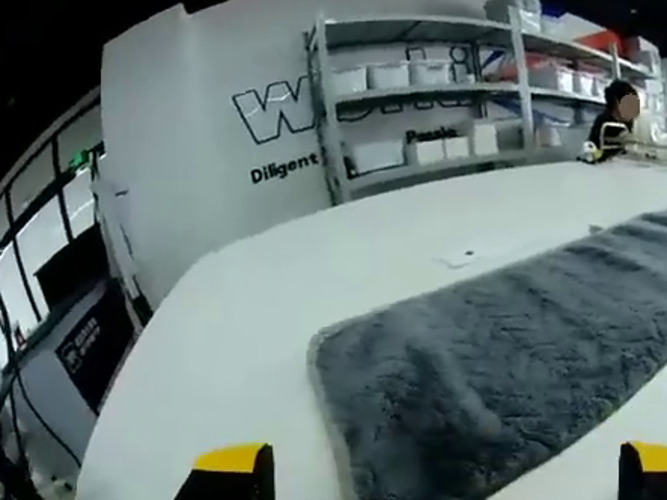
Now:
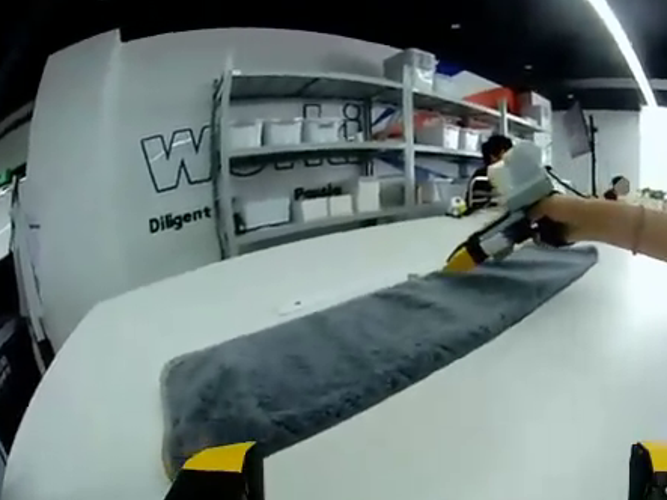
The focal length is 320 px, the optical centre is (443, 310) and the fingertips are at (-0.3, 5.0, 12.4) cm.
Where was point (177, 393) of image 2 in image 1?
[342, 381]
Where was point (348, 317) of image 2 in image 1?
[551, 277]
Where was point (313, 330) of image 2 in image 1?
[516, 294]
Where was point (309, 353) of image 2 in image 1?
[526, 326]
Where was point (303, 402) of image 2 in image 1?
[549, 401]
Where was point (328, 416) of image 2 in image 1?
[590, 420]
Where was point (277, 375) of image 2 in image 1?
[497, 359]
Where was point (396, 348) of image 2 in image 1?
[634, 323]
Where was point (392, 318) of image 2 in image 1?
[605, 281]
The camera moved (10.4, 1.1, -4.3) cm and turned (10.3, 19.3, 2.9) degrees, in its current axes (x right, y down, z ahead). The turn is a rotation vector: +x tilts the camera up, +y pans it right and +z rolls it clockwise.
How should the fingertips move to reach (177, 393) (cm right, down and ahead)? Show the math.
In image 1: (342, 381)
Lens distortion: too large to triangulate
Depth by eye ≈ 18.9 cm
Right of the camera ≈ -22.1 cm
Down from the camera ≈ 6.9 cm
Offset = (right, down, depth) - fingertips = (-22.1, 6.9, 18.9) - (-0.3, 5.0, 12.4) = (-21.8, 1.9, 6.5) cm
Would closing now pinch that exact spot? no
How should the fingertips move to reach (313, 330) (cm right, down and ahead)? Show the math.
In image 1: (516, 294)
Lens distortion: too large to triangulate
Depth by eye ≈ 30.9 cm
Right of the camera ≈ -13.3 cm
Down from the camera ≈ 2.1 cm
Offset = (right, down, depth) - fingertips = (-13.3, 2.1, 30.9) - (-0.3, 5.0, 12.4) = (-13.0, -2.9, 18.5) cm
Would closing now pinch that exact spot? no
